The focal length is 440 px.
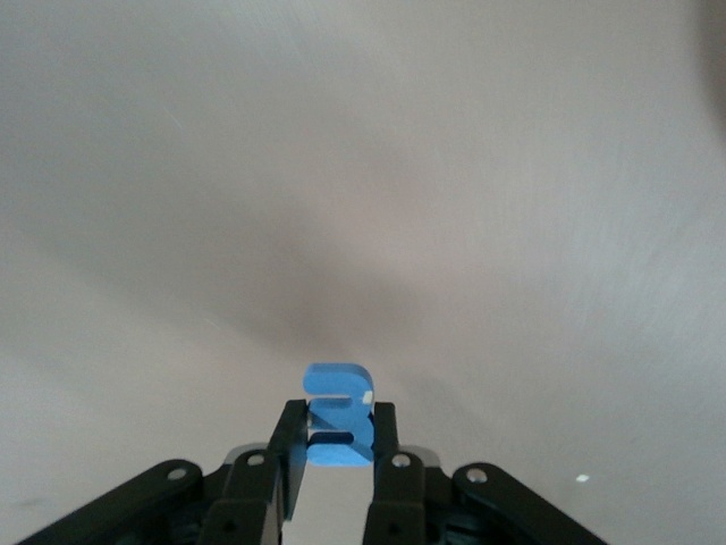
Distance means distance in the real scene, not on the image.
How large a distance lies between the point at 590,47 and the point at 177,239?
18.9cm

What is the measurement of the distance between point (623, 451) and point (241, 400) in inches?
7.38

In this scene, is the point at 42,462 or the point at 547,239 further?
the point at 42,462

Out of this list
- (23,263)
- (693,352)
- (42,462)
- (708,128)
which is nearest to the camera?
(708,128)

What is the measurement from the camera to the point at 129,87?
186 mm

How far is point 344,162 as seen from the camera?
0.186 meters

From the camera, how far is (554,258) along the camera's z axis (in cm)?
18.7

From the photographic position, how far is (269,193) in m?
0.192

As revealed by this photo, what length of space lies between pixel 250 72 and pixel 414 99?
68 mm

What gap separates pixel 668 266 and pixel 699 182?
35mm

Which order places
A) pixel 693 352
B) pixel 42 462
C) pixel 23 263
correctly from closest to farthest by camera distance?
pixel 693 352 < pixel 23 263 < pixel 42 462

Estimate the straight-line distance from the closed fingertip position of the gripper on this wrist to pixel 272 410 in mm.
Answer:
69

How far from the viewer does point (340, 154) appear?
0.606 ft

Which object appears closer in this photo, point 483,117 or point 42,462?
point 483,117

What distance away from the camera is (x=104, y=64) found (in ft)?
0.606

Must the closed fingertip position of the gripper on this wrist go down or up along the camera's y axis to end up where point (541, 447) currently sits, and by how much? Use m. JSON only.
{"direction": "down", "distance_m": 0.020}

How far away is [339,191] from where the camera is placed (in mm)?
189

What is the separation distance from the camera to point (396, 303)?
200 mm

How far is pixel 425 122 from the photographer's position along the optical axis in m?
0.178

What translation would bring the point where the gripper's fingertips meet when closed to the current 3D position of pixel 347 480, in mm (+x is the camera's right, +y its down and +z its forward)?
(0, 44, 64)

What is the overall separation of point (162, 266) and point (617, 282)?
0.205 meters

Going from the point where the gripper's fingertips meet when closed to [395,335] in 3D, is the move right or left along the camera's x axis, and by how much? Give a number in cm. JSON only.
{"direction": "right", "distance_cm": 2.4}

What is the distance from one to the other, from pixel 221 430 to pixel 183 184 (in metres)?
0.126

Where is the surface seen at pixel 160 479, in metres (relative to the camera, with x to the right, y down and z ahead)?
(-0.051, 0.050, 0.107)

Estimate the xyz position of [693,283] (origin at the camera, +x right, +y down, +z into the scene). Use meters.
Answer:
(0.138, 0.002, 0.184)

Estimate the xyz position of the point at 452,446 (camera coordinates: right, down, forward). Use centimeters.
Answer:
(4.2, 8.4, 21.7)
